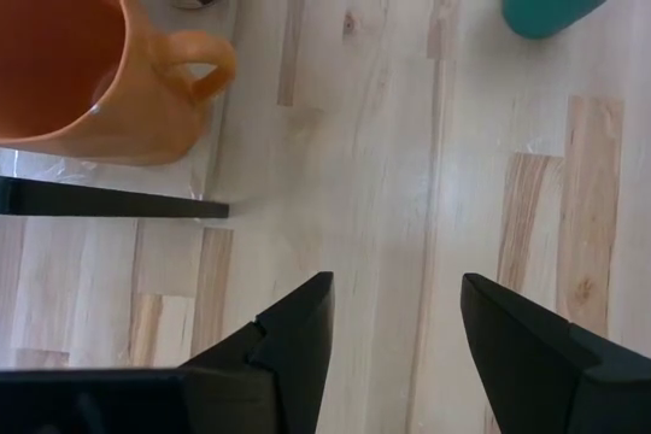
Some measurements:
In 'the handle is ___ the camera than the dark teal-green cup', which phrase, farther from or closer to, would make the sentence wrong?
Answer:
farther from
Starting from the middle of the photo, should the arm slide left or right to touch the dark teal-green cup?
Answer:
right
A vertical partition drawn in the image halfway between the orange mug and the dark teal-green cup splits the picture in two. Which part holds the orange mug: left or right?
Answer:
left
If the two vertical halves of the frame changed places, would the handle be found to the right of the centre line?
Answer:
yes
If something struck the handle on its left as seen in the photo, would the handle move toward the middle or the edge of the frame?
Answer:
the middle
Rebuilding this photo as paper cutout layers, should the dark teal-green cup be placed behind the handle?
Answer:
yes
